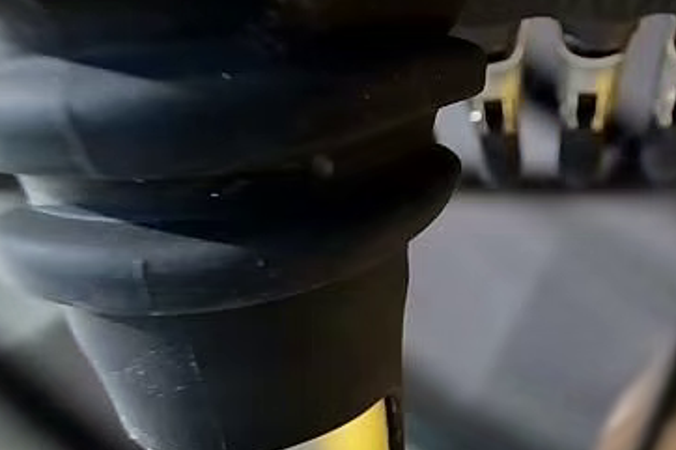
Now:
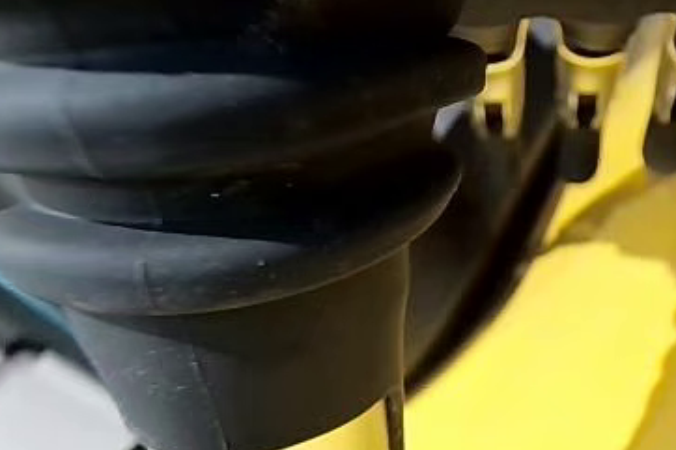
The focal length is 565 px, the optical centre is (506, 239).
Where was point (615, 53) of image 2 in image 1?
on the gripper
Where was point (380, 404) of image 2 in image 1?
on the gripper
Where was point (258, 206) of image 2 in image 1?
on the gripper
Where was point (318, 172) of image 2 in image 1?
on the gripper
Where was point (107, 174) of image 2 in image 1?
on the gripper
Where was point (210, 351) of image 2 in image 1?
on the gripper
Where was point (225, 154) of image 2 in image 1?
on the gripper
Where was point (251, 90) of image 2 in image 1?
on the gripper
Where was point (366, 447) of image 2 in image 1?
on the gripper
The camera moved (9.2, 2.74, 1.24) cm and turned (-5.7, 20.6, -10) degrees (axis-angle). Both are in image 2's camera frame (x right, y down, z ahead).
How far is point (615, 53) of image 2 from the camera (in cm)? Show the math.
In image 1: it moves with the camera, so can't triangulate
Depth by eye ≈ 12.7 cm
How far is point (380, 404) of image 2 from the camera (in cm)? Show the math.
In image 1: it moves with the camera, so can't triangulate
Depth by eye ≈ 8.4 cm
